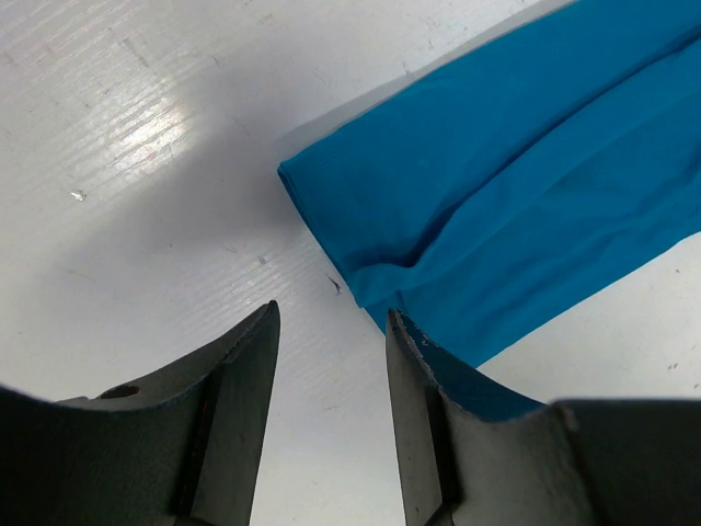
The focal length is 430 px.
The point at (x=188, y=317) and the point at (x=303, y=23): which one is nearer to the camera?
Options: the point at (x=188, y=317) | the point at (x=303, y=23)

the point at (x=303, y=23)

What is the Euclidean distance between the point at (x=188, y=317) and the point at (x=294, y=100)?
Options: 0.113 meters | 0.246 meters

0.113 meters

Tell me the distance between the camera and the point at (x=294, y=100).
Options: 0.098 meters | 0.051 meters | 0.188 meters

0.188 meters

What's the range from the camera to the point at (x=16, y=338)?
Options: 0.189 meters | 0.131 meters | 0.274 meters | 0.396 meters

0.189 meters

The point at (x=319, y=398): more than 0.2 meters from the lens or not?
Options: Yes | No

Yes

Give me the range from the camera to the point at (x=589, y=265).
Options: 0.259 meters | 0.472 meters

0.259 meters

What distance is the point at (x=134, y=193) from the camera at?
Options: 0.183 meters | 0.124 meters

0.183 meters

From the point at (x=134, y=193), how far is the point at (x=319, y=398)?
Options: 0.084 meters | 0.432 meters | 0.250 meters | 0.145 meters

0.145 meters

